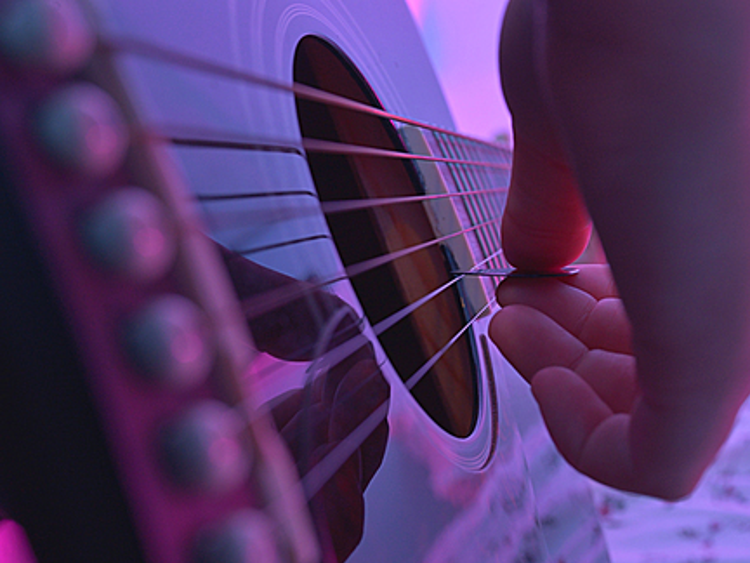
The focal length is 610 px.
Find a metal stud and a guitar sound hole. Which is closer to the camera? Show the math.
Metal stud: pixel (82, 131), depth ≈ 5.6 cm
Guitar sound hole: pixel (388, 238), depth ≈ 13.7 cm
Compare the depths: 5.6 < 13.7
Closer to the camera: metal stud
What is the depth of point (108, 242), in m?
0.056
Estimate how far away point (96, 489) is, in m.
0.059
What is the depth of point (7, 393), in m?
0.059
